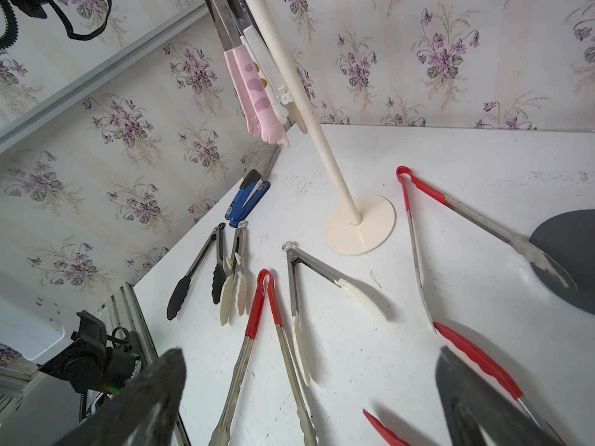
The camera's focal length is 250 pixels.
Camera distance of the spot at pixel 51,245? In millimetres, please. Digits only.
622
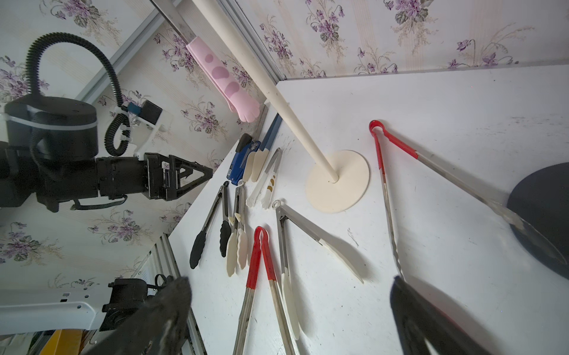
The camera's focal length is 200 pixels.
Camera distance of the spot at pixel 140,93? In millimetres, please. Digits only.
602
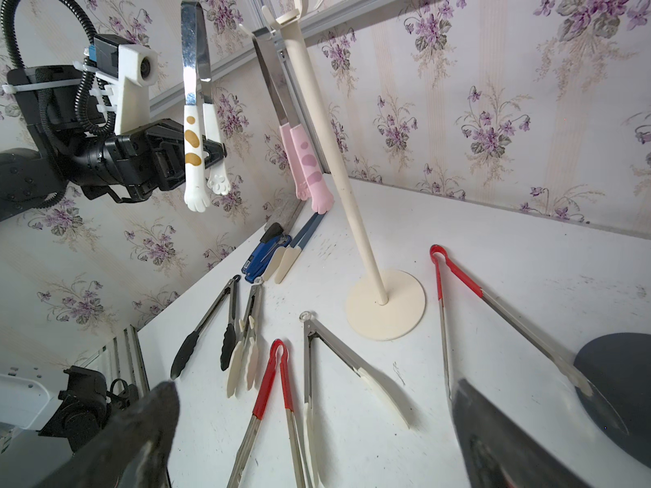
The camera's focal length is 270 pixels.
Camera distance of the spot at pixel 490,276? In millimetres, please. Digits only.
465
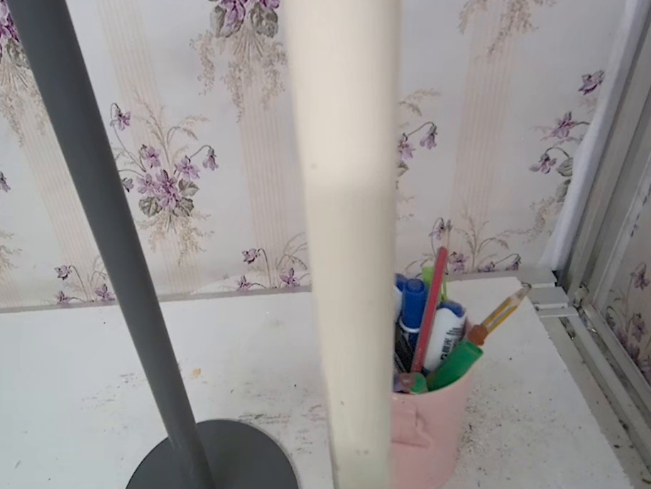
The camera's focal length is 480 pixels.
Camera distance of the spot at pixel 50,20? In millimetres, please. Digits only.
158
